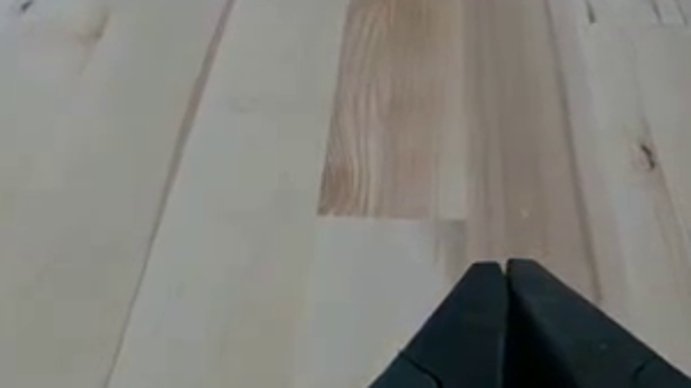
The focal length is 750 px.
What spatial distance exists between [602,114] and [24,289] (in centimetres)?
18.1

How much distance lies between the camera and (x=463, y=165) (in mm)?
231

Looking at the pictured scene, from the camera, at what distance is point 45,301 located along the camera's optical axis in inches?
8.17

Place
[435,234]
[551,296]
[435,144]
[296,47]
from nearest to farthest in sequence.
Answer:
1. [551,296]
2. [435,234]
3. [435,144]
4. [296,47]

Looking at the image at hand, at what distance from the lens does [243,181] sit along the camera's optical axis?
23.2cm

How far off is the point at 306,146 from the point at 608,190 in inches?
3.74

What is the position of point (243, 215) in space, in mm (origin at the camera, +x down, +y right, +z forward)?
(6, -28, 223)

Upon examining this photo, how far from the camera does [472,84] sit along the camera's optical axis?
0.841 feet

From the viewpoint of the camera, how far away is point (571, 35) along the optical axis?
272 millimetres

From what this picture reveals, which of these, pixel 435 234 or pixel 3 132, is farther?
pixel 3 132

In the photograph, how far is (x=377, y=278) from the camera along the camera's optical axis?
0.206 meters

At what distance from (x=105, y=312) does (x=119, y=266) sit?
0.58 inches

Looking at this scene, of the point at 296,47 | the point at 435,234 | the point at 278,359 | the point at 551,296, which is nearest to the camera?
the point at 551,296

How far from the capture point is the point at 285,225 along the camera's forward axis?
220mm

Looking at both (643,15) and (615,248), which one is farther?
(643,15)

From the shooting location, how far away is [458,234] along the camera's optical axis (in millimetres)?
214

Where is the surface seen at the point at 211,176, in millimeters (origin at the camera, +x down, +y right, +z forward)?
(-5, -39, 234)

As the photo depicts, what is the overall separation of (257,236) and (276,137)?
4.0cm

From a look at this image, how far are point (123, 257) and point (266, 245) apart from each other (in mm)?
39

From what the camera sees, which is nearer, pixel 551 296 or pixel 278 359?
pixel 551 296

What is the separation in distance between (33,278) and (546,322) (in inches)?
6.60

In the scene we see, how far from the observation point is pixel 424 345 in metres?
0.077

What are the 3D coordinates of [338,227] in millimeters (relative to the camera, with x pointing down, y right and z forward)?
(9, -1, 218)
